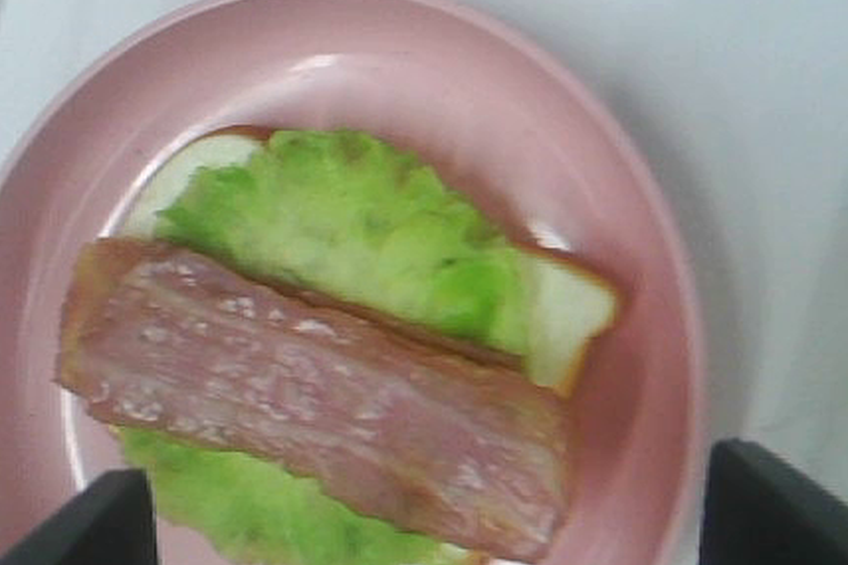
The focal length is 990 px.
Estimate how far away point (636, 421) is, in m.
0.245
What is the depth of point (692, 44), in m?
0.255
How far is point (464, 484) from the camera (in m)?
0.232
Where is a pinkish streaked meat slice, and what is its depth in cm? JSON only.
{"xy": [438, 443], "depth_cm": 23.5}
